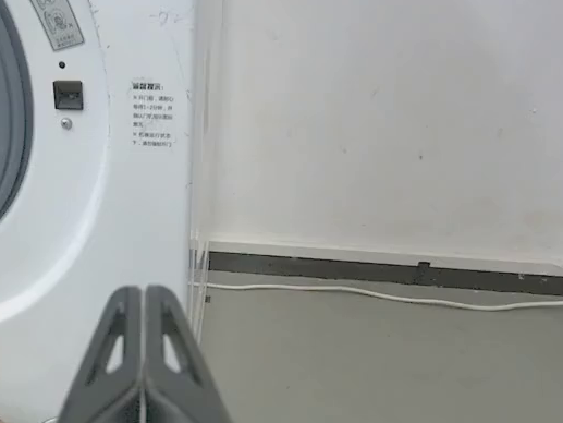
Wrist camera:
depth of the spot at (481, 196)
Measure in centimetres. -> 101.3
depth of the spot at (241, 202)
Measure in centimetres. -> 99.2
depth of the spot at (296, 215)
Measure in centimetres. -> 100.8
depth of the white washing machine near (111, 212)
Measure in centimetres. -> 40.8
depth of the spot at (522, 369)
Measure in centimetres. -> 91.7
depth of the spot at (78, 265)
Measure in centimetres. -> 42.8
